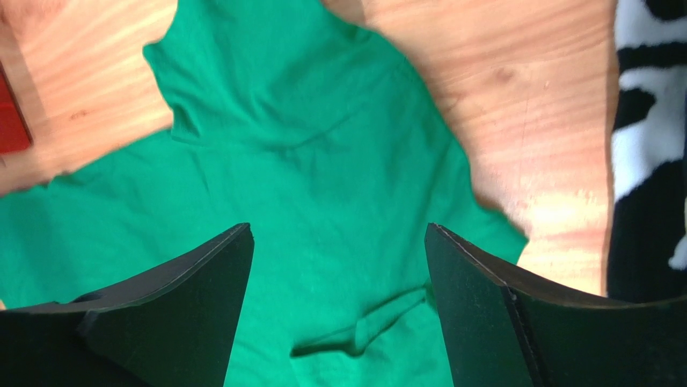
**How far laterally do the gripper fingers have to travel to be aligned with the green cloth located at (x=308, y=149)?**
Probably 0.023 m to the left.

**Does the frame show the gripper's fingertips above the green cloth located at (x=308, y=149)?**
No.

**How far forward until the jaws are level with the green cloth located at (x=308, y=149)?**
The green cloth located at (x=308, y=149) is 0.111 m ahead.

